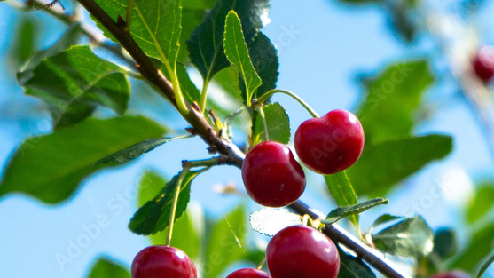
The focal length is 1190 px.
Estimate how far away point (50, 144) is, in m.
0.369
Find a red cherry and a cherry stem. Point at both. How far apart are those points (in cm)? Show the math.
Red cherry: at (302, 260), depth ≈ 28.0 cm
Cherry stem: at (291, 96), depth ≈ 30.5 cm
Gap across the image ≈ 4.2 cm
Depth gap = 30.5 − 28.0 = 2.5 cm
Distance = √(gap across the image² + depth gap²) = √(4.2² + 2.5²) = 4.9 cm
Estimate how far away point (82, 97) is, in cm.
32.4
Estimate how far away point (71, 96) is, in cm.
32.3
